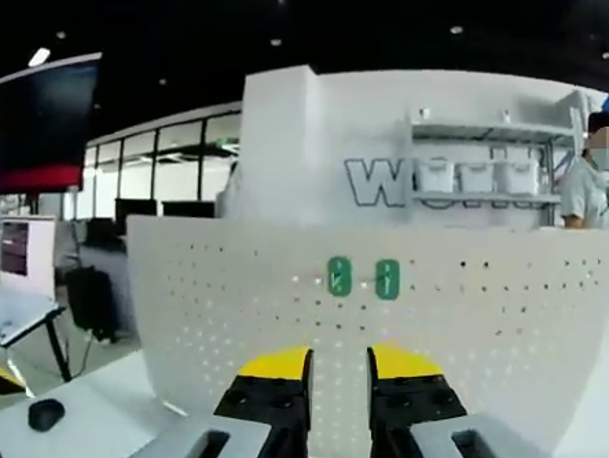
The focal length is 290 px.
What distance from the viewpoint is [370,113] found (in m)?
2.664

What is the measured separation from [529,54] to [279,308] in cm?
293.7

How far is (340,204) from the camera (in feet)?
9.268

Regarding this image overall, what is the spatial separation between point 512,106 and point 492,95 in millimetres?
229

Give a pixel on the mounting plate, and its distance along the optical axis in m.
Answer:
[348, 332], 0.313 m

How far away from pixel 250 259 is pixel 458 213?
2525 mm

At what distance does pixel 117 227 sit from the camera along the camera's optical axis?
8.499 feet

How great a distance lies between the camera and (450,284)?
0.271 meters

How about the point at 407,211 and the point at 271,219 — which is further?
the point at 271,219

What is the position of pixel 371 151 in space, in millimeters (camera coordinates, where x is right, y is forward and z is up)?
(643, 2689, 743)

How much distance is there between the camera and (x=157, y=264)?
414mm

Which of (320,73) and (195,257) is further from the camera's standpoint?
(320,73)

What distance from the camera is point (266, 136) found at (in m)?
2.782

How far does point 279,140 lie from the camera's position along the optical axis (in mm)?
2737

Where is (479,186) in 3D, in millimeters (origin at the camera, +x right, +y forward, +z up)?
(1280, 1856, 305)

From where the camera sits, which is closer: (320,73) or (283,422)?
(283,422)

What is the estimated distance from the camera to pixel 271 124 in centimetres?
275.9

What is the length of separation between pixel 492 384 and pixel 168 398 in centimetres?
54.2
